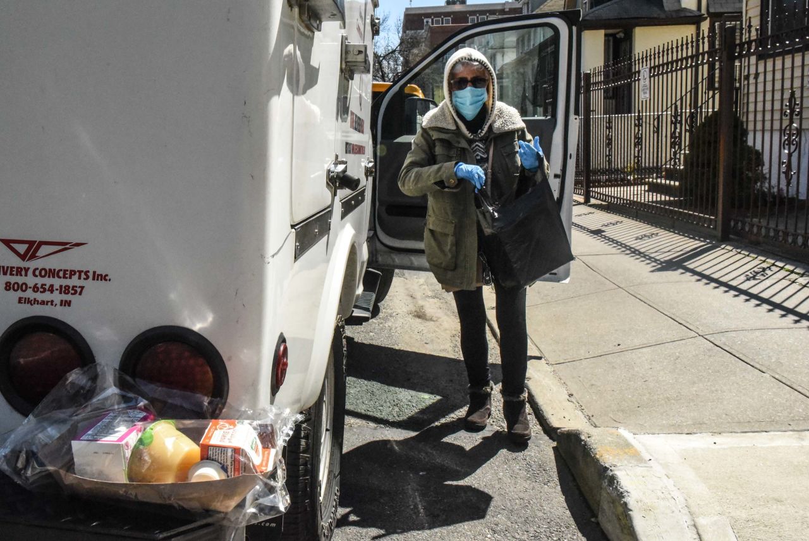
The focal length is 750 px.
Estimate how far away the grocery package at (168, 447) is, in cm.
177.1
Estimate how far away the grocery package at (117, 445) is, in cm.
174.8
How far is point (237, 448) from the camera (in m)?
1.805
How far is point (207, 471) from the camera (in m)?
1.764
